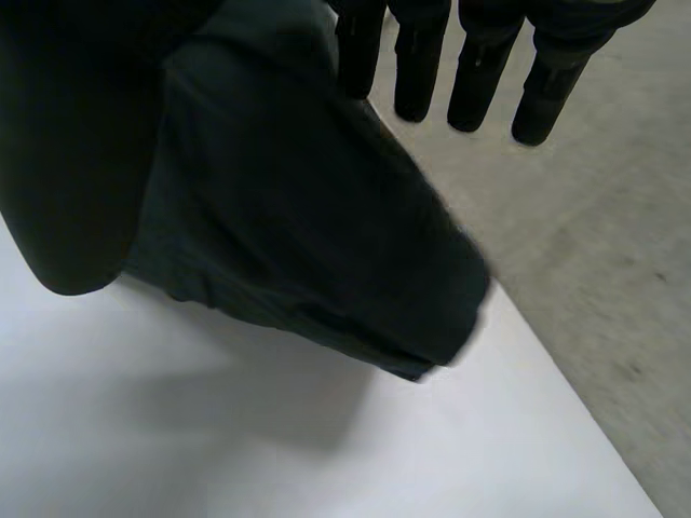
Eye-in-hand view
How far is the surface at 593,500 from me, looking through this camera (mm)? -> 378
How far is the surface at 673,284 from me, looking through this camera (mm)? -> 508
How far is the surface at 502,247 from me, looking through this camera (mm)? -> 657
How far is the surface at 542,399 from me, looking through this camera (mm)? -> 450
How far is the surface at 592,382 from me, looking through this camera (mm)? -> 549
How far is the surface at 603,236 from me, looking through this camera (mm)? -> 566
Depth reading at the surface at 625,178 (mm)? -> 559
